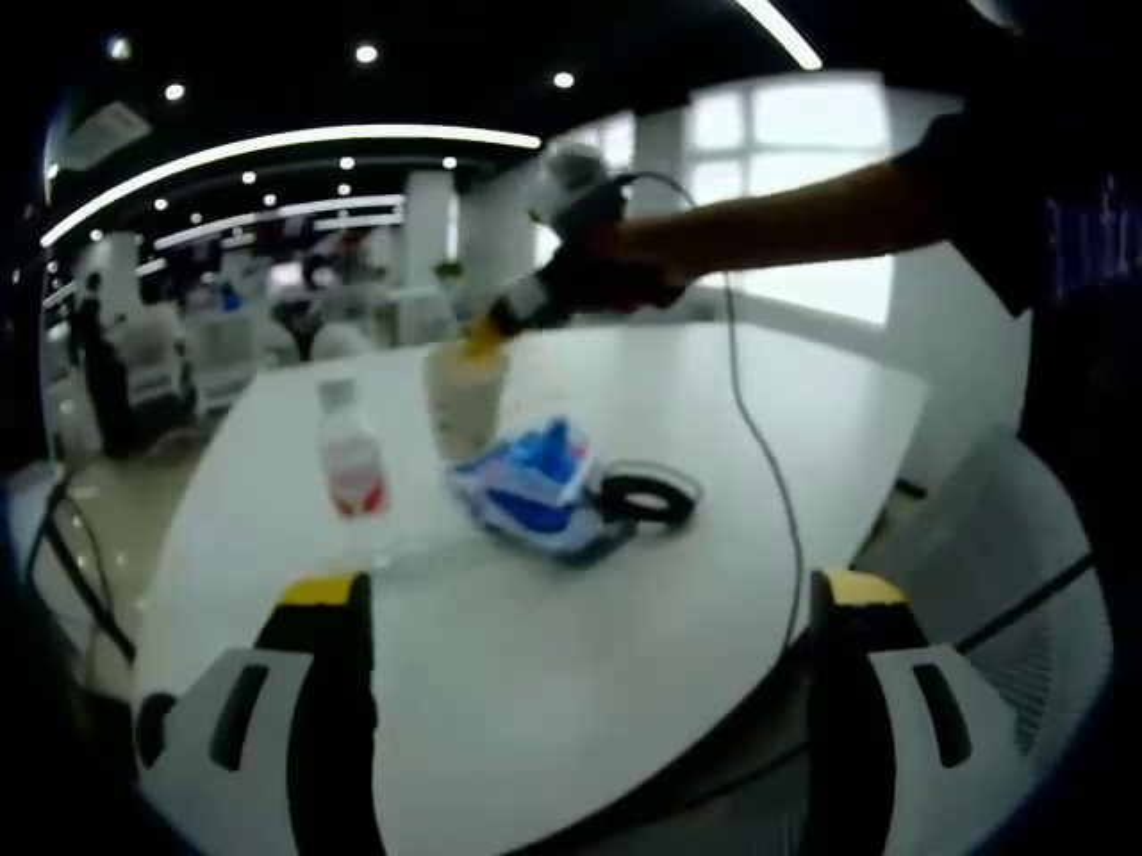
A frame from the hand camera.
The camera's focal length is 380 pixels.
Euclidean distance the small bottle located at (354, 482) to the pale paper cup located at (461, 384)	116 mm
the pale paper cup located at (461, 384) length estimate	86 mm
